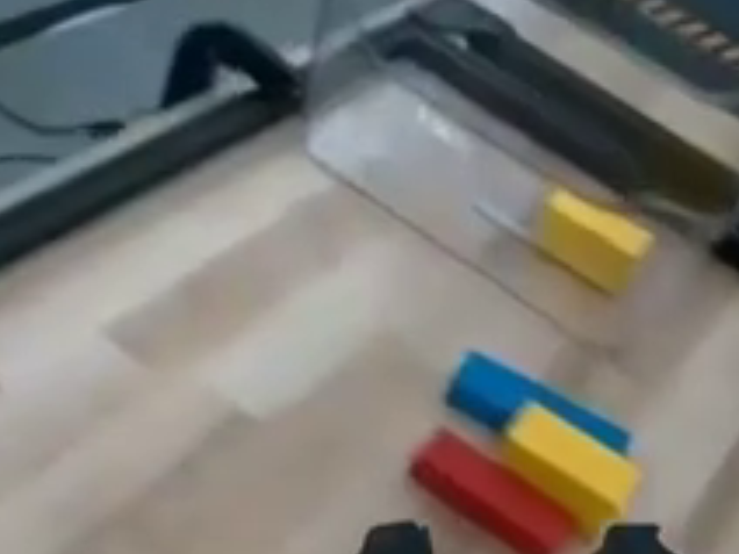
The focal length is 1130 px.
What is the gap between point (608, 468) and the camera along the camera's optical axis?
1.643 ft

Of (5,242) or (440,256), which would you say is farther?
(440,256)

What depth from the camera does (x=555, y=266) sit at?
649mm

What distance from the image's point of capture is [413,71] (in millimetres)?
764

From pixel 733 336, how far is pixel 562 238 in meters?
0.117

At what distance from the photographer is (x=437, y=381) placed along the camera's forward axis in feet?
1.821

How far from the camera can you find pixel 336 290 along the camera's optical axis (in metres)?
0.585

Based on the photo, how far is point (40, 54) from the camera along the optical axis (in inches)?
85.08

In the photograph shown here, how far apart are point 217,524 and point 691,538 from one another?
227mm

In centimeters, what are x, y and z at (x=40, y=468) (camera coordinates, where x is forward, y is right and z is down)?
(45.6, -13.3, 7.8)

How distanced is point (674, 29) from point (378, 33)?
239.8cm

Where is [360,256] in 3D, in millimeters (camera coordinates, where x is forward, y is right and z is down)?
(610, -4, -10)

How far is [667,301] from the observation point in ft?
2.159

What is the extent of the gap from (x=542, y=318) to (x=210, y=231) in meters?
0.183

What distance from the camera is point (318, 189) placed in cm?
64.2

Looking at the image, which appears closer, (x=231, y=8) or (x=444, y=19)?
(x=444, y=19)

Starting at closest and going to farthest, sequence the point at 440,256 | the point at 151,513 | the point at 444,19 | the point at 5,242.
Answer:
the point at 151,513 < the point at 5,242 < the point at 440,256 < the point at 444,19
